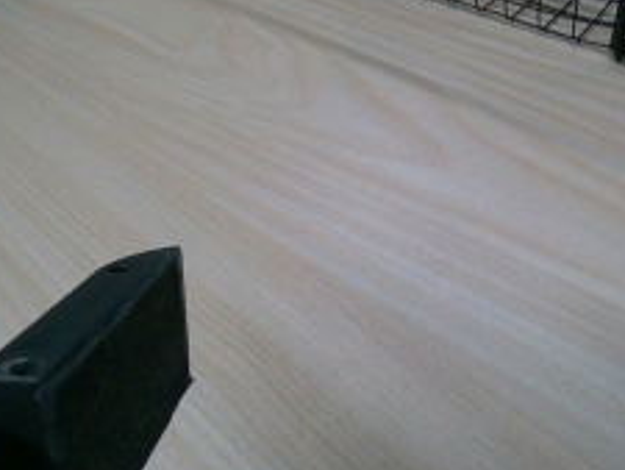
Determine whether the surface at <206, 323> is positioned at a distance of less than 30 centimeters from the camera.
yes
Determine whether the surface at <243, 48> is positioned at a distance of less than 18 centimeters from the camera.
no
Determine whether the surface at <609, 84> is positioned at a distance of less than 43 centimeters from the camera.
yes
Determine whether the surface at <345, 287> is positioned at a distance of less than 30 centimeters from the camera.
yes
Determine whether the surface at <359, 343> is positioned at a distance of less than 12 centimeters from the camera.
no
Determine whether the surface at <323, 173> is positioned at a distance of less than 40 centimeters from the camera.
yes
